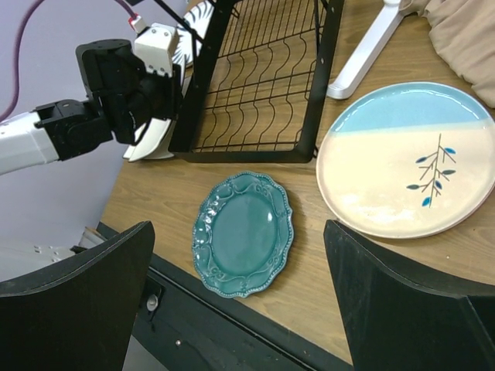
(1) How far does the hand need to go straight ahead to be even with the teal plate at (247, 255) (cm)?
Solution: ~14.8 centimeters
